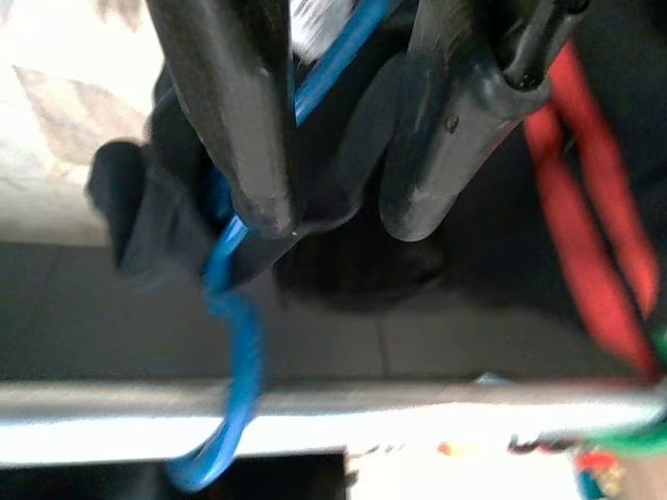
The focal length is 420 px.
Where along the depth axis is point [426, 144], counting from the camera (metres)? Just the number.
0.069
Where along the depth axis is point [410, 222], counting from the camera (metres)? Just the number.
0.092
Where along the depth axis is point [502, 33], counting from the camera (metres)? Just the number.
0.055
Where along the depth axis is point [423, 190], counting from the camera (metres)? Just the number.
0.079
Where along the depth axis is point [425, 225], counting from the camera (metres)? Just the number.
0.093
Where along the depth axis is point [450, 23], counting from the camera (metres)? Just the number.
0.061
